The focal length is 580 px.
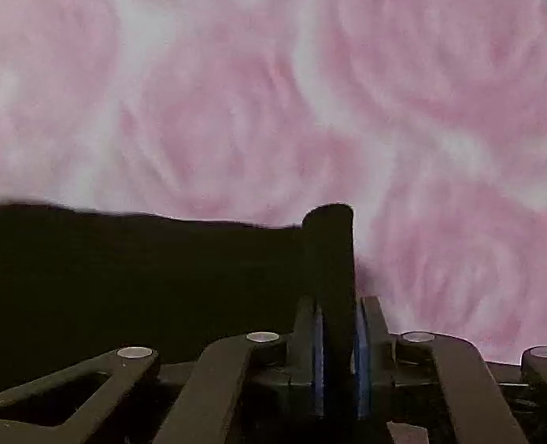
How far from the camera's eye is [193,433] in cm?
7.0

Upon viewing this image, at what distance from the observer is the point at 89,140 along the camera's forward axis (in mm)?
278

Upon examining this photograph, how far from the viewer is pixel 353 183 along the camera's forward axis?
238 millimetres

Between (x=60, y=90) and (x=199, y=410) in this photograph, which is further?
(x=60, y=90)

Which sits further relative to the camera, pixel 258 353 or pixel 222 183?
pixel 222 183

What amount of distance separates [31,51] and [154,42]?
0.293 feet

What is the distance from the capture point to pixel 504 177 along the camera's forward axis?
0.729ft

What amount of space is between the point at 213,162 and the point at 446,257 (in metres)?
0.11

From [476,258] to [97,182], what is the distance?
174 millimetres

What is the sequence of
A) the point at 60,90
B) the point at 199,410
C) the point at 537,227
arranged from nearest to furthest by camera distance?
1. the point at 199,410
2. the point at 537,227
3. the point at 60,90

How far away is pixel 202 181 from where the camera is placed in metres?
0.26

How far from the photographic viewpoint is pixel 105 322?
194mm

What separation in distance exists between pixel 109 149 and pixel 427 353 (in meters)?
0.21

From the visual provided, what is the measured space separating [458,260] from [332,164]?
6.7 cm

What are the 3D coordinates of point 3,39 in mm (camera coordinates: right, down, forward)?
(-177, -112, 331)

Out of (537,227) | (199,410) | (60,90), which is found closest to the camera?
(199,410)

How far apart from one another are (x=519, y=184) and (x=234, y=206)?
0.391 feet

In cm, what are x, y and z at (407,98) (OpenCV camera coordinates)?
(5.9, -5.4, 24.6)

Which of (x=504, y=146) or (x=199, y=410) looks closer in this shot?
(x=199, y=410)

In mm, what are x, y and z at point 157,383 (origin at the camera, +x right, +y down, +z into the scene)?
(-19, 27, 91)

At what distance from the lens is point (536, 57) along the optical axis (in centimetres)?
23.7

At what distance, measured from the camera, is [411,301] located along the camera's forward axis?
0.21 meters

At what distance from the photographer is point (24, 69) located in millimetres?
314
